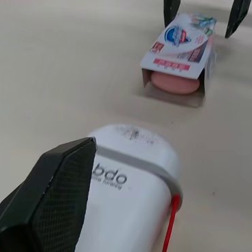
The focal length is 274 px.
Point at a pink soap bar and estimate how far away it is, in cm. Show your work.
Location: (177, 83)
Opposite edges: (151, 80), (197, 89)
Span in pixels = √((197 - 151)² + (89 - 80)²) = 47 px
Physical span ≈ 4.3 cm
Distance = focal length · physical span / span in pixels = 274 · 4.3 / 47 = 25.1 cm
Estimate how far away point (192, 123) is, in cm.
23.7
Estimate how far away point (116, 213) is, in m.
0.122
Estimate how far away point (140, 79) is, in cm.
28.5
